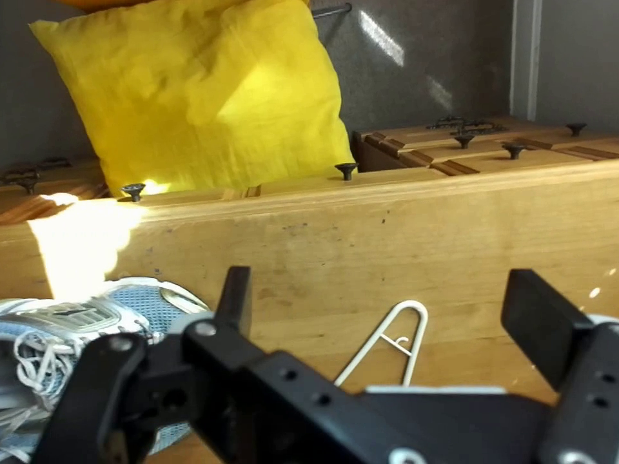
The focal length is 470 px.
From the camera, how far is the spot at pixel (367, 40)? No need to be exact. 121 cm
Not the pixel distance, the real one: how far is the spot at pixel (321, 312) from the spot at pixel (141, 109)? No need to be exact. 40 cm
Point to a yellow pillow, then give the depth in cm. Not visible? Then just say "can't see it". (206, 96), 67 cm
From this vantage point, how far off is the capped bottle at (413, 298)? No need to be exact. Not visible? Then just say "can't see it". can't see it
